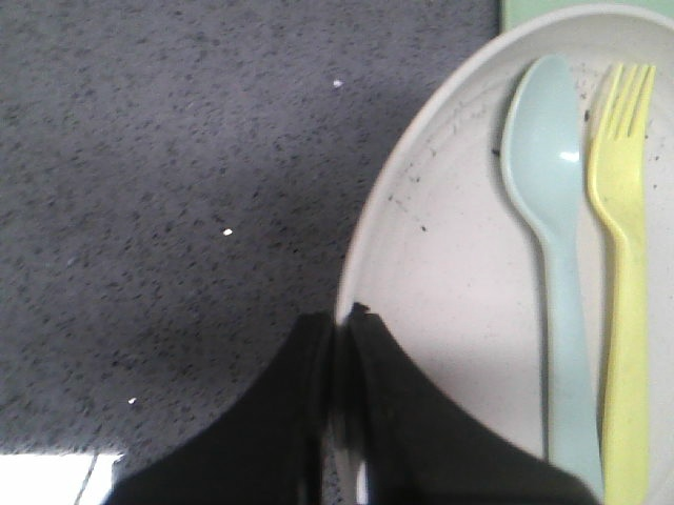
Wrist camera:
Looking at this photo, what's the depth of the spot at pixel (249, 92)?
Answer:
around 27.8 cm
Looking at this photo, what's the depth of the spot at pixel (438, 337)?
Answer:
around 16.1 cm
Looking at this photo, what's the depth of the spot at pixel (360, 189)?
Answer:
around 28.4 cm
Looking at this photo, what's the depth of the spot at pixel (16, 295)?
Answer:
around 22.7 cm
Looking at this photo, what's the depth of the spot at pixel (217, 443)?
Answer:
around 6.9 cm
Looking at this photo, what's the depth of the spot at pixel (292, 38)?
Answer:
around 29.3 cm
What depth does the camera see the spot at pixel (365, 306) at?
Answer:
around 13.3 cm
